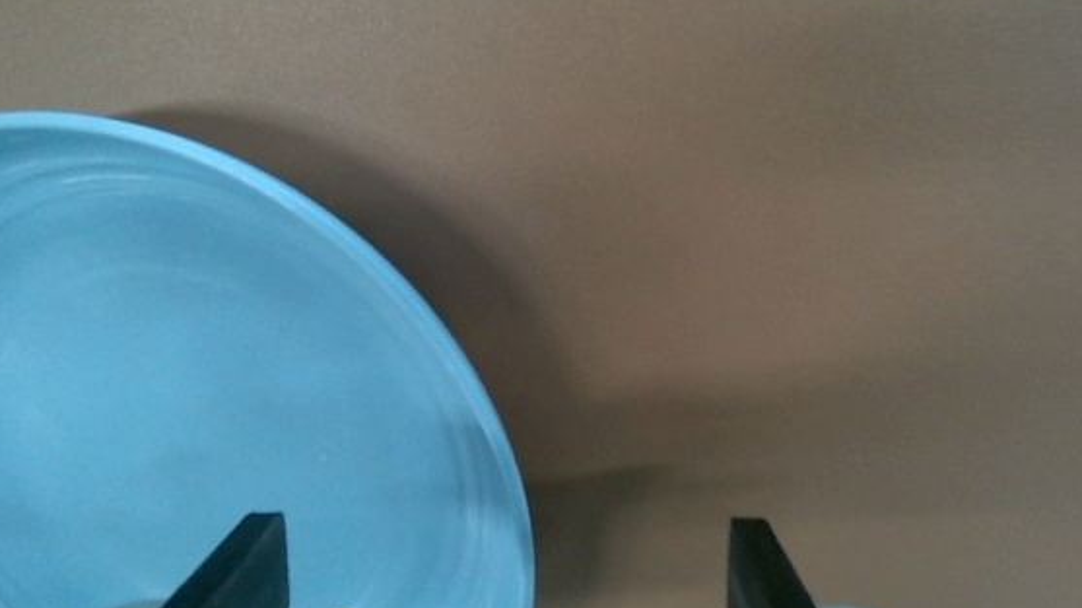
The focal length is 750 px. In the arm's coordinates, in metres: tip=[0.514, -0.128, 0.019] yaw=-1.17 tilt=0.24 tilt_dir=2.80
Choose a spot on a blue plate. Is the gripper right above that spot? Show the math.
Blue plate: pixel (177, 354)
Where the gripper would land: (520, 519)
Gap right in the picture ≈ -0.088 m
Gap up in the picture ≈ 0.031 m
Picture right, in the arm's axes = (cos(yaw), sin(yaw)) = (cos(-1.17), sin(-1.17)) = (0.390, -0.921)
Picture up, in the arm's axes = (-sin(yaw), cos(yaw)) = (0.921, 0.390)
Move = gap right · picture right + gap up · picture up = -0.088 · (0.390, -0.921) + 0.031 · (0.921, 0.390) = (-0.006, 0.093) m
Goal = tip + move = (0.514, -0.128) + (-0.006, 0.093) = (0.508, -0.035) m
Length of the move = √((-0.006)² + 0.093²) = 0.093 m
Lined up (within 0.02 m)? 0.093 ≥ 0.02, so no
